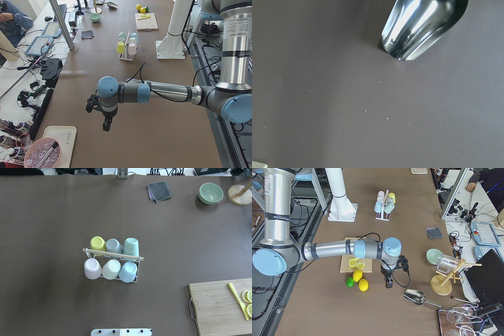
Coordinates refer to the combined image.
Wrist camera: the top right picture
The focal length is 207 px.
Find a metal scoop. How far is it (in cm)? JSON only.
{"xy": [423, 22], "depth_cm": 32.4}
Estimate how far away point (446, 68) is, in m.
0.353
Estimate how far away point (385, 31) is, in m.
0.325
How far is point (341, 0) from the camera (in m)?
0.341
